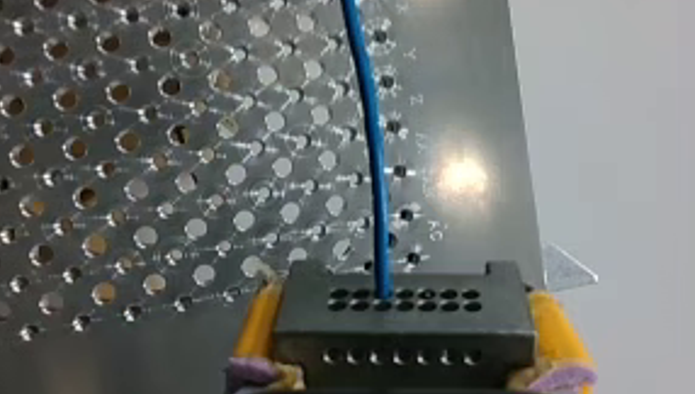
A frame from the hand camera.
Q1. Give me the direct distance from the spot at x=516, y=256 to the spot at x=127, y=171.
A. 6.8 inches
B. 3.1 inches
C. 32.8 inches
D. 15.0 inches
A1. A. 6.8 inches

Q2. Give me the direct distance from the spot at x=630, y=171 to the spot at x=426, y=239.
A. 4.8 inches
B. 6.8 inches
A2. A. 4.8 inches

Q3. Give me the direct distance from the spot at x=256, y=74 to the spot at x=190, y=62.
A. 1.1 inches
B. 0.6 inches
C. 1.8 inches
A3. A. 1.1 inches

